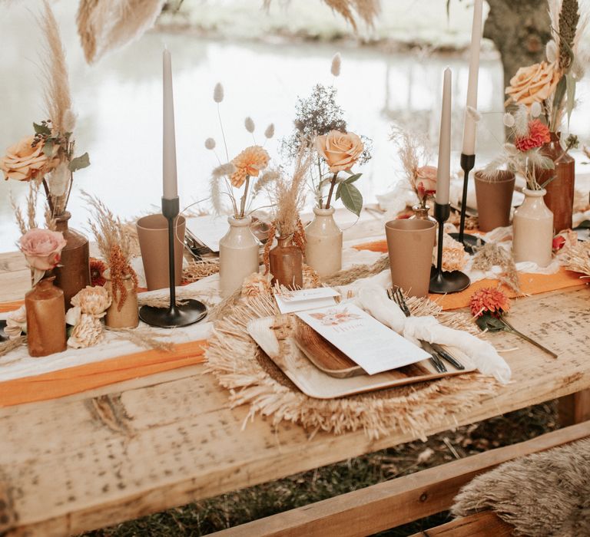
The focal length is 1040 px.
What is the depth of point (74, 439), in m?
1.337
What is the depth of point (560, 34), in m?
1.887
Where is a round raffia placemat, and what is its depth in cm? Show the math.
Position in the image: (339, 411)
Edge pixels: (207, 360), (475, 404)
Apparent size = sqrt((475 - 207)**2 + (404 - 360)**2) = 272 px
Actual size ~ 36.5 cm
Depth = focal length * actual size / apparent size = 1040 * 36.5 / 272 = 139.6 cm
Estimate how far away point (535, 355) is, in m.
1.531
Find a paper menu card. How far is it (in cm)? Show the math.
Position in the image: (363, 337)
Edge pixels: (300, 311), (425, 359)
Apparent size = sqrt((425 - 300)**2 + (359 - 311)**2) = 134 px
Actual size ~ 19.1 cm
Depth = focal length * actual size / apparent size = 1040 * 19.1 / 134 = 148.2 cm
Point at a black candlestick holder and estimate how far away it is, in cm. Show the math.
Position in the image: (174, 308)
Edge pixels: (170, 199), (174, 327)
Apparent size = sqrt((174 - 170)**2 + (327 - 199)**2) = 128 px
Actual size ~ 19.9 cm
Depth = focal length * actual size / apparent size = 1040 * 19.9 / 128 = 161.7 cm
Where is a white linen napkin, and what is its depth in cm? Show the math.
Position in the image: (432, 331)
Edge pixels: (358, 294), (510, 371)
Apparent size = sqrt((510 - 358)**2 + (371 - 294)**2) = 170 px
Actual size ~ 24.6 cm
Depth = focal length * actual size / apparent size = 1040 * 24.6 / 170 = 150.5 cm
